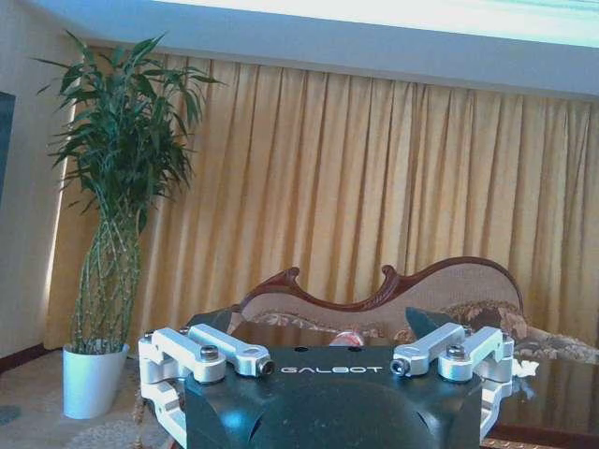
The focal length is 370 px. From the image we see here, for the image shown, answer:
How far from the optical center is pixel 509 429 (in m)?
0.568

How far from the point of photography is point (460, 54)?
220.3 cm

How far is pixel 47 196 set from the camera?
8.526ft

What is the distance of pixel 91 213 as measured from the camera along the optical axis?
2.729 metres

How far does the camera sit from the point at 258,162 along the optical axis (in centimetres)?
276.6

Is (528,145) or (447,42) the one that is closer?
(447,42)

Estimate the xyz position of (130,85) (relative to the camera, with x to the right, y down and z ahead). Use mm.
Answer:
(-1011, -850, 2168)

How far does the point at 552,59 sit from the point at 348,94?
1285 mm

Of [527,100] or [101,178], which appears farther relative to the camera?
[527,100]

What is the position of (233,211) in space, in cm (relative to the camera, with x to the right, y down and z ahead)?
(-50.5, -12.8, 275.3)

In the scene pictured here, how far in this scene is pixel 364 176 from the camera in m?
2.751

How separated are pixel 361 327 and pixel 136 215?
143.5 centimetres

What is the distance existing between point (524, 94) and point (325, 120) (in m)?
1.545

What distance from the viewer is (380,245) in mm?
2702

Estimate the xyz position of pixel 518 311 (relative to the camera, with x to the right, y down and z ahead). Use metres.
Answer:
(1.134, 0.428, 1.907)

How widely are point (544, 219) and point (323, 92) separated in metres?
1.924

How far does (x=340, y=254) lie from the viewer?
273.1 cm

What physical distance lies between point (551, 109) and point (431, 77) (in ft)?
3.303

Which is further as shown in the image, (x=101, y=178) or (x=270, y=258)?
(x=270, y=258)

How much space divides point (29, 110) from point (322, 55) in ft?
6.357

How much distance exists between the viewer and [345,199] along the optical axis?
2741 millimetres
